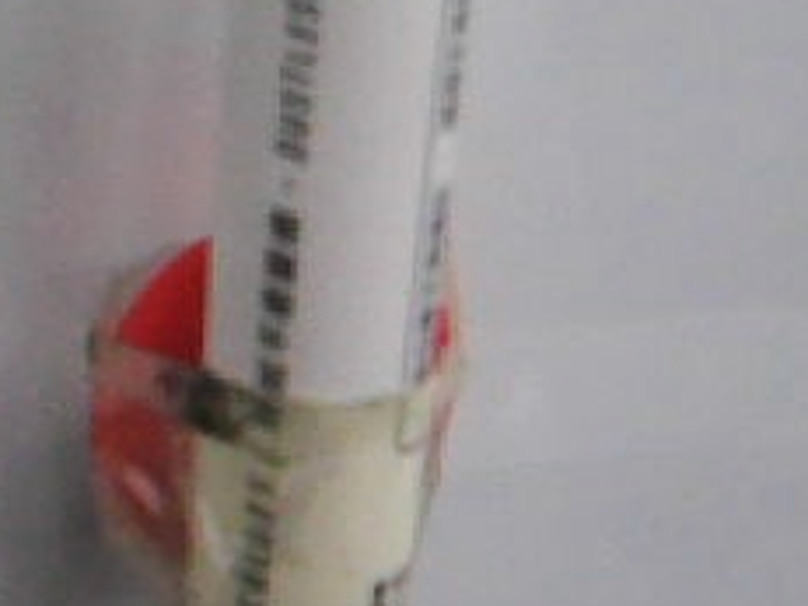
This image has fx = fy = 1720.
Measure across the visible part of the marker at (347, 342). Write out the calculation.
True size ~ 1.4 cm
Edge pixels: (207, 334), (434, 348)
Size in pixels = sqrt((434 - 207)**2 + (348 - 334)**2) = 227 px
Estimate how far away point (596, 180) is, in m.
0.16
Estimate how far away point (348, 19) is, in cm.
9.7
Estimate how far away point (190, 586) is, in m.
0.12
